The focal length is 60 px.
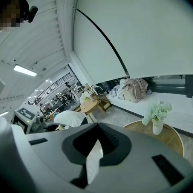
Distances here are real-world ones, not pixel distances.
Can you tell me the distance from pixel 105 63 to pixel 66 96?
398.3 centimetres

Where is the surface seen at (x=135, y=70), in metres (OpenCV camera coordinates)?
(0.554, -0.374, 0.658)

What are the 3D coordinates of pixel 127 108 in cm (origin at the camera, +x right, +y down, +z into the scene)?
(65.4, 25.8, 108.0)

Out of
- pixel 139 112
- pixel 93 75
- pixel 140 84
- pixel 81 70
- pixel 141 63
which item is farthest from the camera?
pixel 81 70

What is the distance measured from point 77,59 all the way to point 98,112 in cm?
234.8

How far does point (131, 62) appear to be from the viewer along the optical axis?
2.128 ft

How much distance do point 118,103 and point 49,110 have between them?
14.254 ft

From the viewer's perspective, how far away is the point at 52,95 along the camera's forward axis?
12.022 feet

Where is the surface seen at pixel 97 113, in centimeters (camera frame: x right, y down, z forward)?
(3.1, 57.4, 189.7)

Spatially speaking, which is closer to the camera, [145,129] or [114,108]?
[145,129]

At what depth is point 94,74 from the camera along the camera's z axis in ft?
6.410

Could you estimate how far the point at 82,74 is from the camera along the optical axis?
97.76 inches

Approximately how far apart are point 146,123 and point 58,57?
366.4 cm

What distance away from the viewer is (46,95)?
3.546 meters

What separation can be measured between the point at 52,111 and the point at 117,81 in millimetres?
4281

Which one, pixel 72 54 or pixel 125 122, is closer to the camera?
pixel 125 122

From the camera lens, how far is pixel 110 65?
1012mm

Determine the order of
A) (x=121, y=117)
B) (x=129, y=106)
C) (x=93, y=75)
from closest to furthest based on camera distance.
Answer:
(x=129, y=106)
(x=121, y=117)
(x=93, y=75)

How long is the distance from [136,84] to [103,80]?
1.099m

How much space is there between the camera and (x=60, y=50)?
1.861 meters

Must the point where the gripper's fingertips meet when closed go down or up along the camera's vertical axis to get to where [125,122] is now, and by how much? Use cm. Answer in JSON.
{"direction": "down", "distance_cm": 47.7}

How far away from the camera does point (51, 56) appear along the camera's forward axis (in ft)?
5.983

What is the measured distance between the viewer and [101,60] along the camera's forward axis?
114.4cm

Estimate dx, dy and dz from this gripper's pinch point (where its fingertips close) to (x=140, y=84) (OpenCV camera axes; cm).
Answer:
(60.6, -21.7, 53.7)

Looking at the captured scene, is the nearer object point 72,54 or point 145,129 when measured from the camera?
point 145,129

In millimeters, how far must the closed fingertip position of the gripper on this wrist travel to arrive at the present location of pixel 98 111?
1903

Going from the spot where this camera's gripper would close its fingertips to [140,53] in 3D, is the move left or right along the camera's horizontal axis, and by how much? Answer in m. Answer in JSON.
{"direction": "right", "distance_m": 0.514}
